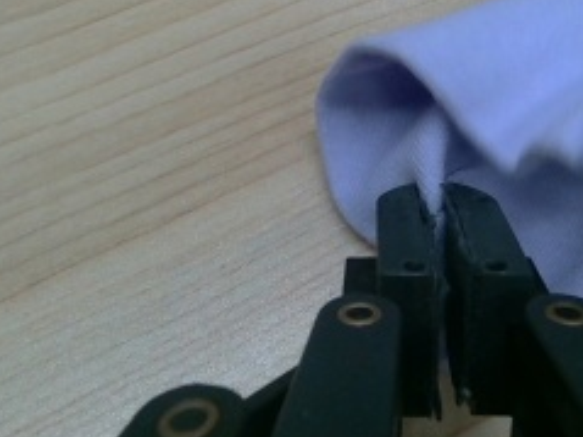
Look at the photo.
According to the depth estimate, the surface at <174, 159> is 13 cm from the camera.
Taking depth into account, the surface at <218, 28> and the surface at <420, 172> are 8 cm apart.
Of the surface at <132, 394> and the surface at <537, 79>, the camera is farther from the surface at <132, 394>.
